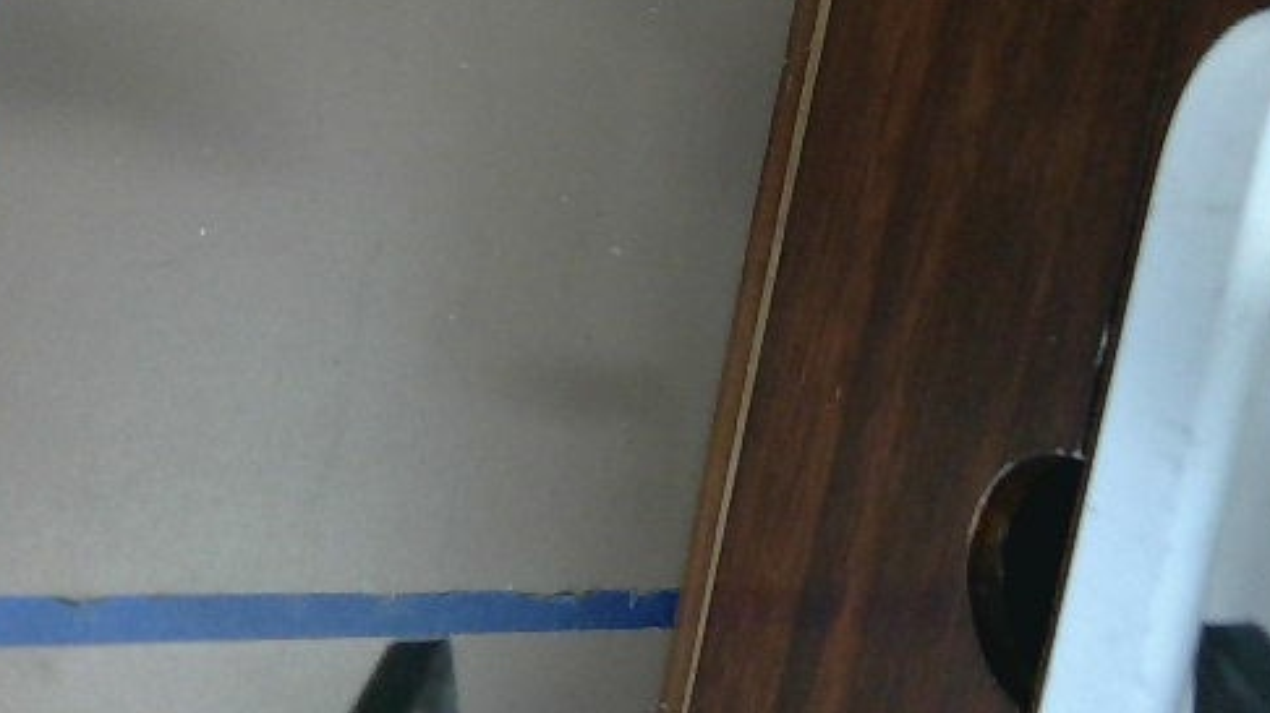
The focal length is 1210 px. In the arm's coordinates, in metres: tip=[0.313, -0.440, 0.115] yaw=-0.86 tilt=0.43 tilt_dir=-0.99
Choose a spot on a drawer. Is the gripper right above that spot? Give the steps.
Drawer: pixel (1062, 110)
Where the gripper would land: (555, 409)
Gap right in the image ≈ 0.059 m
Gap up in the image ≈ 0.069 m
Image right, in the arm's axes = (cos(yaw), sin(yaw)) = (cos(-0.86), sin(-0.86)) = (0.652, -0.758)
Image up, in the arm's axes = (-sin(yaw), cos(yaw)) = (0.758, 0.652)
Move = gap right · image right + gap up · image up = 0.059 · (0.652, -0.758) + 0.069 · (0.758, 0.652) = (0.091, 0.000) m
New position = tip + move = (0.313, -0.440) + (0.091, 0.000) = (0.404, -0.440) m
Length of the move = √(0.091² + 0.000²) = 0.091 m
Lined up (within 0.02 m)? 0.091 ≥ 0.02, so no
